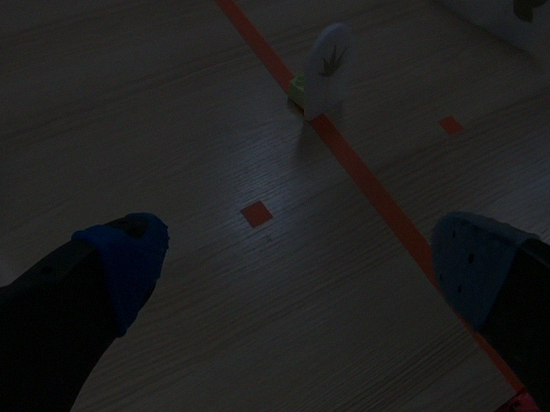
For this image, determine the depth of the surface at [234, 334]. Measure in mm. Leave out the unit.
279

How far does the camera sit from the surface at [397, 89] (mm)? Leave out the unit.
407

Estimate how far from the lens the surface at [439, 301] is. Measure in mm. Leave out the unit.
301

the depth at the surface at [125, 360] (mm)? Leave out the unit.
265

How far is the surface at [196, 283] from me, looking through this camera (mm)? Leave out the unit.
295

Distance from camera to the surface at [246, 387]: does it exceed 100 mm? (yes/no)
Yes.

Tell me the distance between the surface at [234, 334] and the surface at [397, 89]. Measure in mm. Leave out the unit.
292

